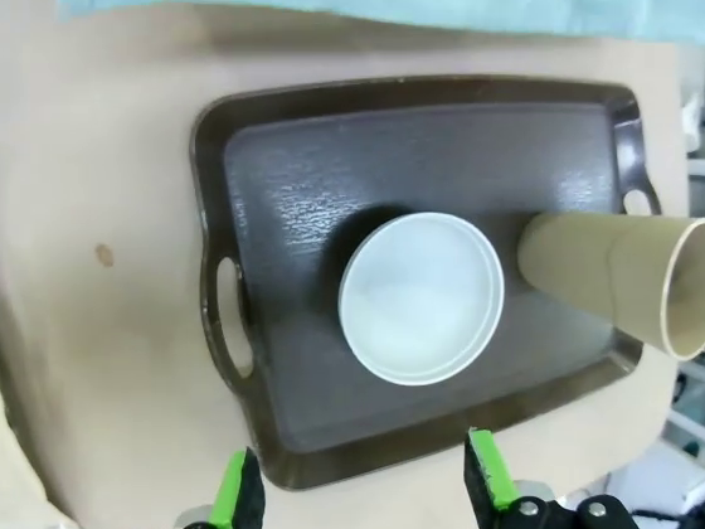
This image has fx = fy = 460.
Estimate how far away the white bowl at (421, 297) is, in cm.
32.8
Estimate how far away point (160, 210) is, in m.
0.287
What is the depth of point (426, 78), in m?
0.306
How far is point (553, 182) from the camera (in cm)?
35.3
